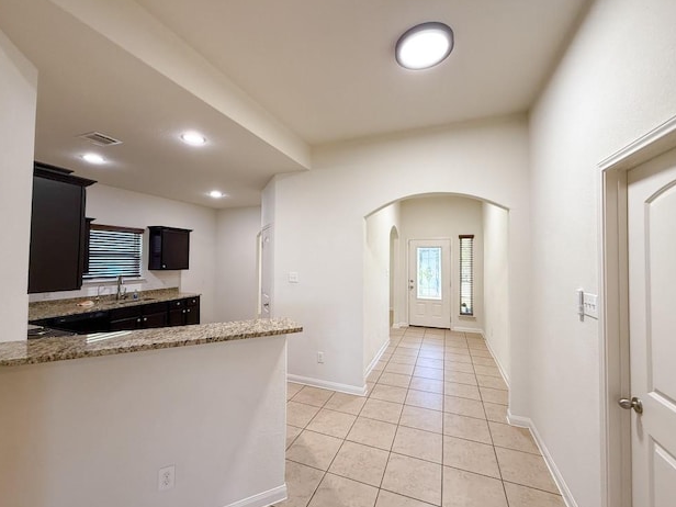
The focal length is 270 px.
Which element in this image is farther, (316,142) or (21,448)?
(316,142)

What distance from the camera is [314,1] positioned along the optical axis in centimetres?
144

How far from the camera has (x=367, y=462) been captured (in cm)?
203

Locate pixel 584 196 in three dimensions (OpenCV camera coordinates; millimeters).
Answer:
(1341, -308, 1506)

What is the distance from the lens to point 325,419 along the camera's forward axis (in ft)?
8.46

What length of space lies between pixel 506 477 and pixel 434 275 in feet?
14.5

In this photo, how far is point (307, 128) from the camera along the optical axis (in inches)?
113

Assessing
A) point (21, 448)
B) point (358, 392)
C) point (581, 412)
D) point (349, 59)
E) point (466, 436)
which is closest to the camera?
point (21, 448)

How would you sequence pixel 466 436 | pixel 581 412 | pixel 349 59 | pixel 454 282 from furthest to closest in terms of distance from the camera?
1. pixel 454 282
2. pixel 466 436
3. pixel 349 59
4. pixel 581 412

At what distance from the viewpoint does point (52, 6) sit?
3.83ft

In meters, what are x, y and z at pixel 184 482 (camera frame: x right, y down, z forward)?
(-0.80, 1.20, 1.44)

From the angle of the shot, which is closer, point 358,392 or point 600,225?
point 600,225

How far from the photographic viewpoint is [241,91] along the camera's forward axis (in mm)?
2201

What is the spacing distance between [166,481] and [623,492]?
2.19 meters

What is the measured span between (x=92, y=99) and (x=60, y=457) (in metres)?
2.09

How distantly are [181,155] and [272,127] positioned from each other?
3.56 feet

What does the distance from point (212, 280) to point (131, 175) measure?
9.45 feet

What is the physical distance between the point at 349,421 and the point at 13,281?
2527mm

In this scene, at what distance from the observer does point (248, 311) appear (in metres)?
5.78

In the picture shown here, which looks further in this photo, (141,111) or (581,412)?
(141,111)

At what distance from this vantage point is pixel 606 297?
131 centimetres

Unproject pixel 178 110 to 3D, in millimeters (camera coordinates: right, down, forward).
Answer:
(-1169, -1048, 1991)

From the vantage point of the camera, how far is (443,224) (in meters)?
5.98
